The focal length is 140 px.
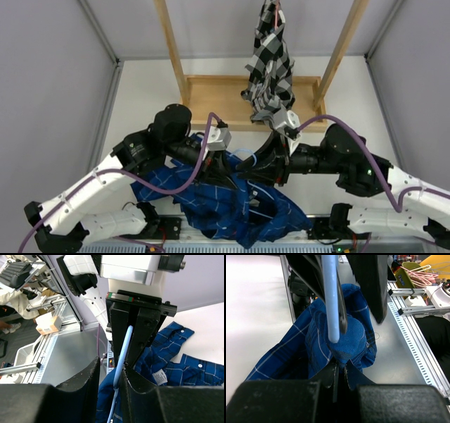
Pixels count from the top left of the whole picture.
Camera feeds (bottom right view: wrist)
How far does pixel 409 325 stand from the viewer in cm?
67.8

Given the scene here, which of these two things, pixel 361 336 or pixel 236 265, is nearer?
pixel 361 336

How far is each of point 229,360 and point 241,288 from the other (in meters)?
0.266

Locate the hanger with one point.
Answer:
(330, 297)

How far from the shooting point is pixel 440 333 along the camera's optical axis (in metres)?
0.770

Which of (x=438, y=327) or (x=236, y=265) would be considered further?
(x=438, y=327)

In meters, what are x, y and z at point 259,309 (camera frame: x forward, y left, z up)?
(0.475, 0.282, 0.103)

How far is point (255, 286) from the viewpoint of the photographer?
1.661ft

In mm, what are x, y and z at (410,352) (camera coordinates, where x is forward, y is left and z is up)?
(608, -317, -58)

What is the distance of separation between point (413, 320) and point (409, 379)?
12.49 inches

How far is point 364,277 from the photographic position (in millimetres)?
78

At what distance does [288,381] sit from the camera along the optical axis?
35 mm

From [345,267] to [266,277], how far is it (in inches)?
14.98

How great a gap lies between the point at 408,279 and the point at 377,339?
101.9 centimetres

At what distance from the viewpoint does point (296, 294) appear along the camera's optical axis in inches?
18.20

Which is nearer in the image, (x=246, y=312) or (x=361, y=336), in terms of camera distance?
(x=361, y=336)

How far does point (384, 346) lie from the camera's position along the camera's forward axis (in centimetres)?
57.5

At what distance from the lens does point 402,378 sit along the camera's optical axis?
0.534 m
